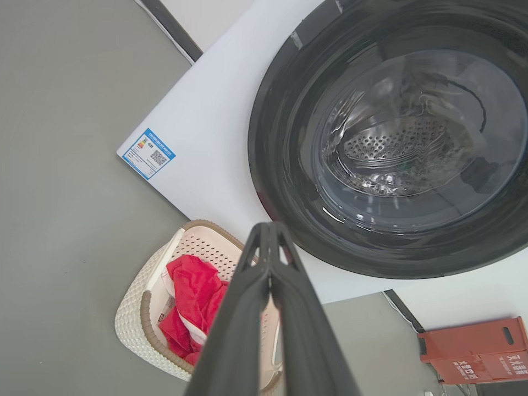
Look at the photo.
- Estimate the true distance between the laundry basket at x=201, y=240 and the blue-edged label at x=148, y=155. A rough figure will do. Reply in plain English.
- Taking depth into account, the laundry basket at x=201, y=240 and the blue-edged label at x=148, y=155 are 196 mm apart.
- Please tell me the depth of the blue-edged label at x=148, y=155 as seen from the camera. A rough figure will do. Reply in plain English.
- The z-distance from the camera to the blue-edged label at x=148, y=155 is 529 mm.
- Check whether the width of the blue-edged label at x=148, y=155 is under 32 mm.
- Nope.
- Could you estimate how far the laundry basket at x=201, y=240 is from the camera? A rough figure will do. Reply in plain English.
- In this image, the depth of the laundry basket at x=201, y=240 is roughly 519 mm.
